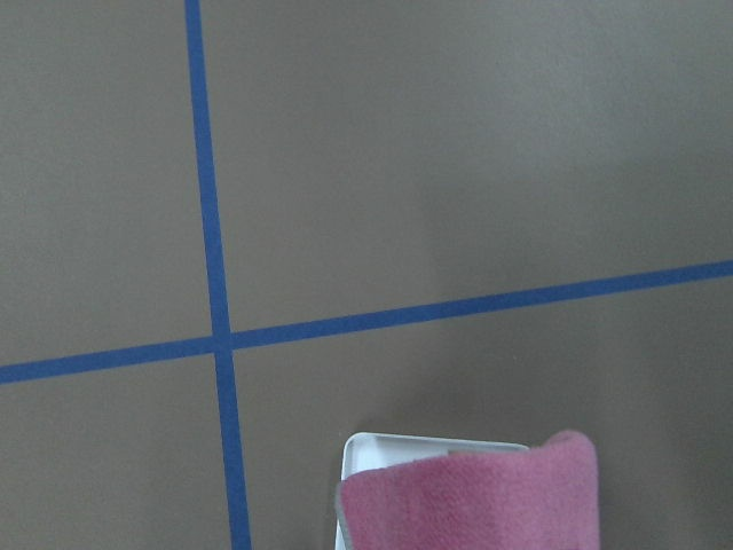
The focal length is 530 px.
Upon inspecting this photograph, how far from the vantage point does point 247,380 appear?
0.990 feet

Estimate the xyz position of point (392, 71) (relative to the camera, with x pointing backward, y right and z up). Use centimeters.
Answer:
(-36.1, 1.7, 14.0)

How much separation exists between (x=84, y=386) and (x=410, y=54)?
0.292 meters

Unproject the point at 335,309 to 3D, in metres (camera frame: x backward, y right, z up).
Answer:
(-0.316, -0.019, -0.019)

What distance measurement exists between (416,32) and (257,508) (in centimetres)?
32.0

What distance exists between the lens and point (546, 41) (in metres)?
0.376

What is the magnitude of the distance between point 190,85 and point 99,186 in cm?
8.8

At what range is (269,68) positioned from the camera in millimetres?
355

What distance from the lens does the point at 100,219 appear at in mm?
320

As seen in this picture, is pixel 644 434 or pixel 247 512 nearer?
pixel 247 512

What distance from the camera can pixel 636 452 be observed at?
307 millimetres

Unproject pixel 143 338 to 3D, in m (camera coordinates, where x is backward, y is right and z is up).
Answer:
(-0.304, -0.127, -0.034)

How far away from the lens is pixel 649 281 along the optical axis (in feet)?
1.099

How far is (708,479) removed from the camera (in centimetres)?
30.6

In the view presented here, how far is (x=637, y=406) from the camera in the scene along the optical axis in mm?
314

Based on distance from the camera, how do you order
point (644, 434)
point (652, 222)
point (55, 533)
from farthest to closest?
point (652, 222) > point (644, 434) > point (55, 533)

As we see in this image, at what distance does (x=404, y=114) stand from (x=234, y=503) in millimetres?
258

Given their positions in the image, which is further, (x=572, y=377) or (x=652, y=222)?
(x=652, y=222)

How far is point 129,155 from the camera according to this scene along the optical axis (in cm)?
33.2

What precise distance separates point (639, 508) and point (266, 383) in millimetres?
222

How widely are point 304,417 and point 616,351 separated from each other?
0.191 m

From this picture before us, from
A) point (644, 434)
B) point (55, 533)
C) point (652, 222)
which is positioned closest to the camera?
point (55, 533)

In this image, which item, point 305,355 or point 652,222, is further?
point 652,222
